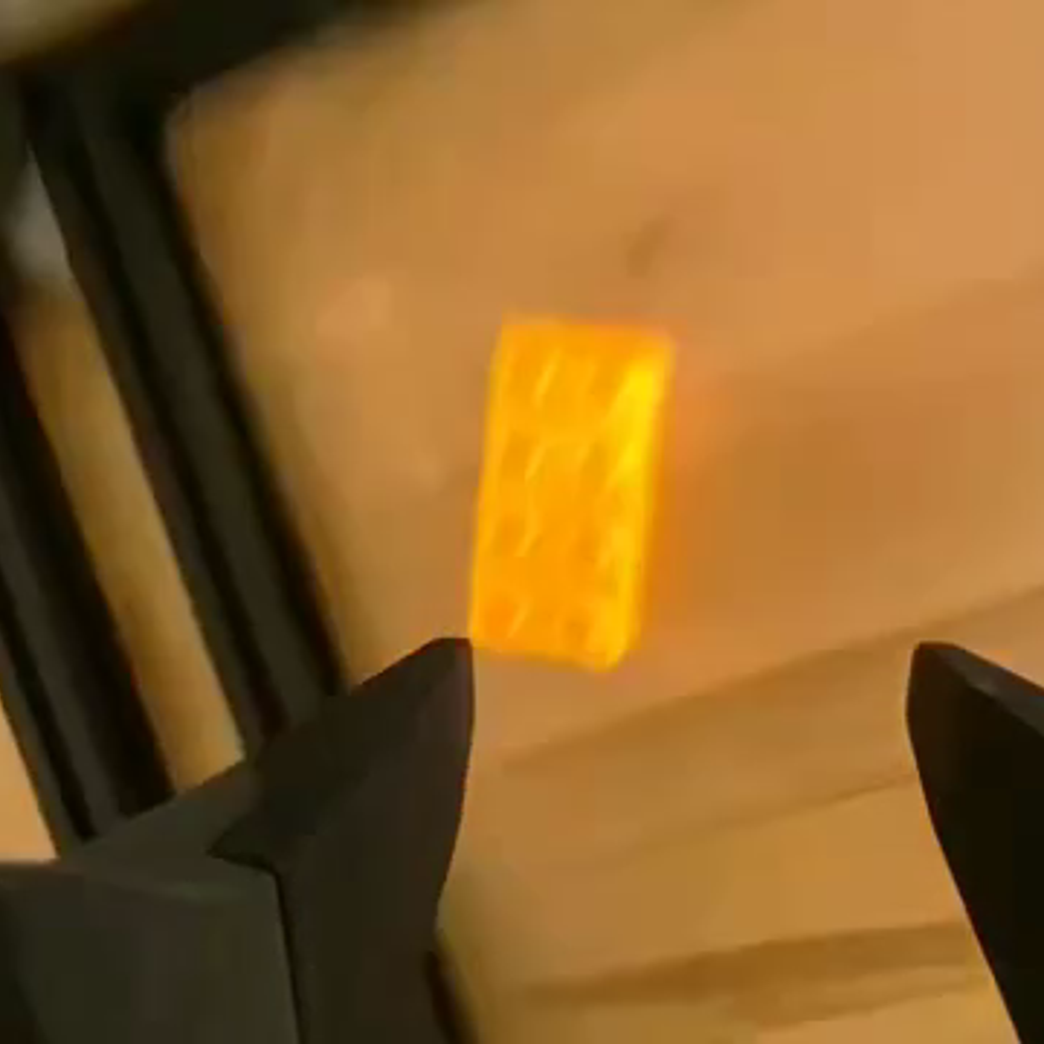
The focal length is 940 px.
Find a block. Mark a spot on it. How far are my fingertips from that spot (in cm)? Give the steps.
Where the fingertips would meet: at (690, 695), depth ≈ 11.0 cm
Block: at (569, 491), depth ≈ 19.1 cm
Forward = object depth − fingertip depth = 19.1 − 11.0 = 8.1 cm
Right of the fingertips ≈ -1.7 cm
Down from the fingertips ≈ -2.7 cm
Total distance = √(forward² + right² + down²) = √(8.1² + (-1.7)² + (-2.7)²) = 8.7 cm
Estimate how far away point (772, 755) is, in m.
0.207
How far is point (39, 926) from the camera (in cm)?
4.0
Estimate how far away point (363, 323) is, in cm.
21.4
